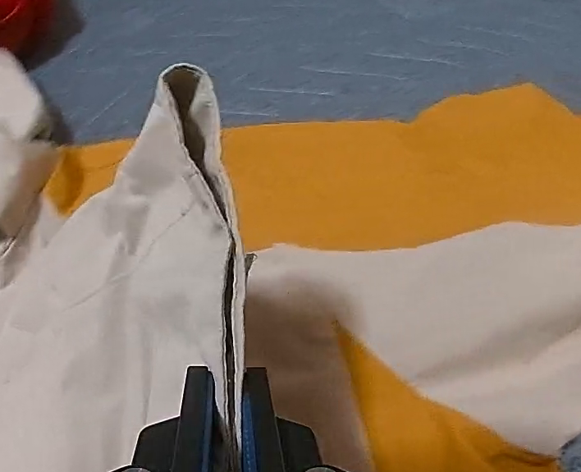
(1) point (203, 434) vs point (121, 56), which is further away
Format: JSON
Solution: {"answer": "point (121, 56)"}
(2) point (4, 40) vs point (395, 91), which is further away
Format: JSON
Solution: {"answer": "point (4, 40)"}
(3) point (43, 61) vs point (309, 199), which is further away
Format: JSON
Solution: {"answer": "point (43, 61)"}
